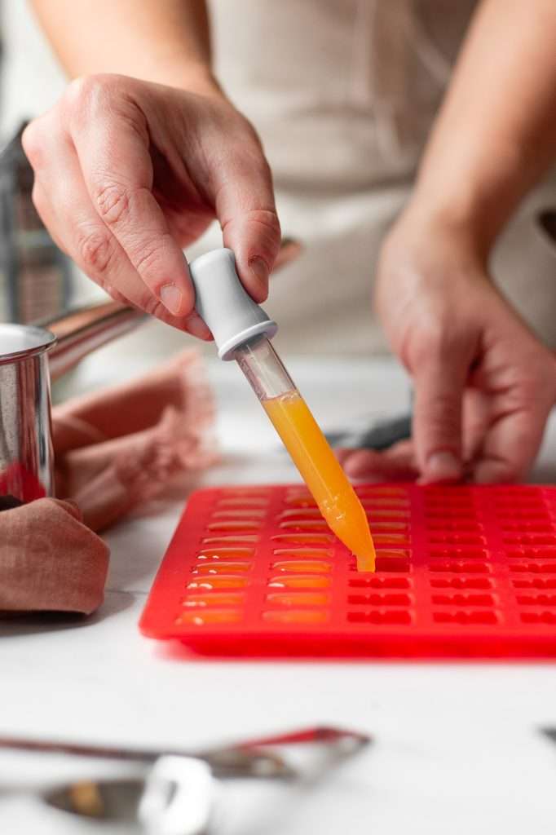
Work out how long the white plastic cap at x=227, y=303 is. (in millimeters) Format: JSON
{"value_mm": 29}

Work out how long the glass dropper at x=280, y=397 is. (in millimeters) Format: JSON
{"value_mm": 109}

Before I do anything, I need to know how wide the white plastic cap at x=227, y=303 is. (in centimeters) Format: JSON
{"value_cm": 1.6}

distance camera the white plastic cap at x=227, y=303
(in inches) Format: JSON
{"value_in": 18.0}

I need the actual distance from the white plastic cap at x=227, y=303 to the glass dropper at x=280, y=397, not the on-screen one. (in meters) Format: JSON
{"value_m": 0.036}

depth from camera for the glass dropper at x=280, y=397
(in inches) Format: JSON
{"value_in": 18.6}

